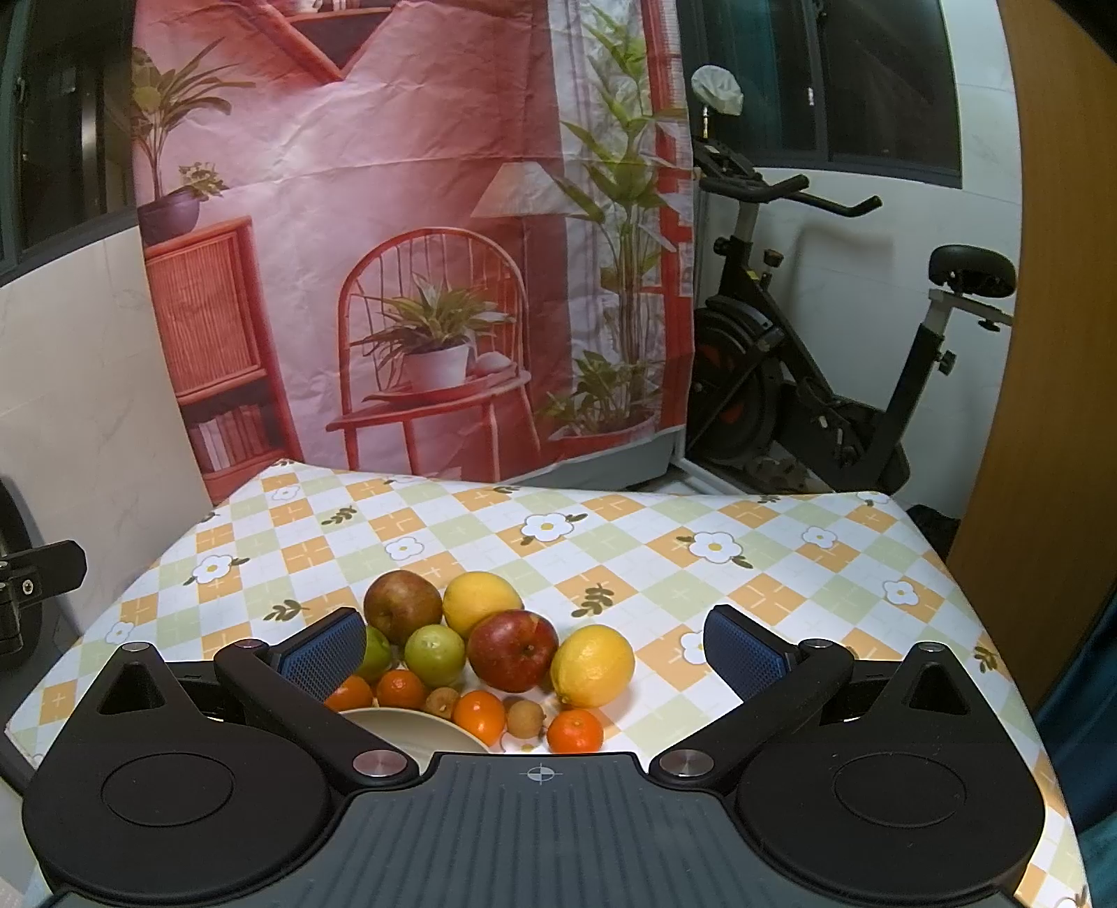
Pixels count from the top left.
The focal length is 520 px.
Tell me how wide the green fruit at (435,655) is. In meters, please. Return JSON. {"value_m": 0.047}
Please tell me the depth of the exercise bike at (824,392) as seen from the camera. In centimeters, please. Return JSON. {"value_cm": 105.0}
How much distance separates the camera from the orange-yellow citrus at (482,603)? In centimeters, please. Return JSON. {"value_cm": 39.8}
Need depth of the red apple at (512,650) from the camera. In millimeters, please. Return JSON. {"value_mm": 351}
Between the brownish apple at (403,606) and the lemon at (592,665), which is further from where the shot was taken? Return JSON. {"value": "brownish apple"}
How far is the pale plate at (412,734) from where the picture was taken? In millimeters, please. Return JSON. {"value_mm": 322}
